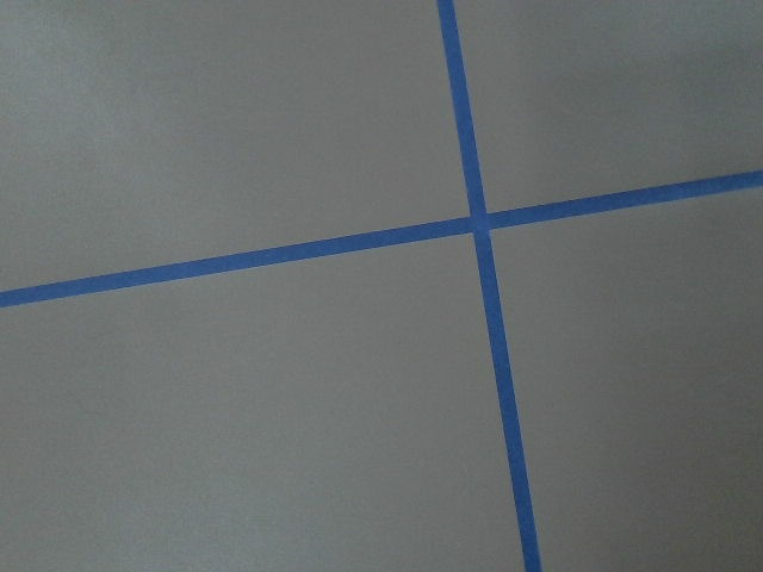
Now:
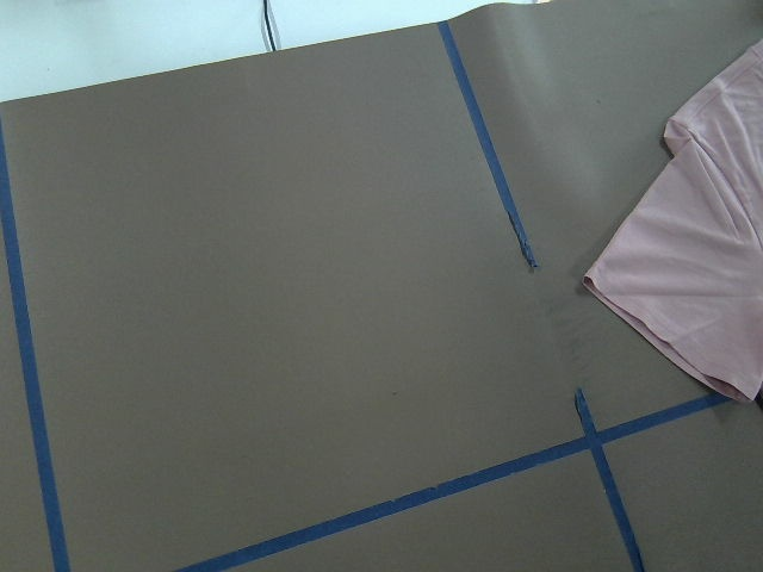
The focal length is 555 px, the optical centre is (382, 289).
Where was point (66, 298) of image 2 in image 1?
out of view
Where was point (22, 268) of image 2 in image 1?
out of view
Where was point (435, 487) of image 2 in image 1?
out of view
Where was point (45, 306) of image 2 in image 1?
out of view
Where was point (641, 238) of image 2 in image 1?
out of view
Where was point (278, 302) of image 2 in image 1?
out of view
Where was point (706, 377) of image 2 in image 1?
out of view
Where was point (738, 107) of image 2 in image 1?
out of view
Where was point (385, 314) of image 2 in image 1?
out of view
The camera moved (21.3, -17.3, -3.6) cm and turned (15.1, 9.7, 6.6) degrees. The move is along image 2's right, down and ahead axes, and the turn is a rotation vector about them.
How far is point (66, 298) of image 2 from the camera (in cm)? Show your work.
Same point in image 1: out of view, so can't triangulate
Depth by eye ≈ 42.7 cm
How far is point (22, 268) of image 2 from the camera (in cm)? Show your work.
Same point in image 1: out of view, so can't triangulate
Depth by eye ≈ 42.9 cm
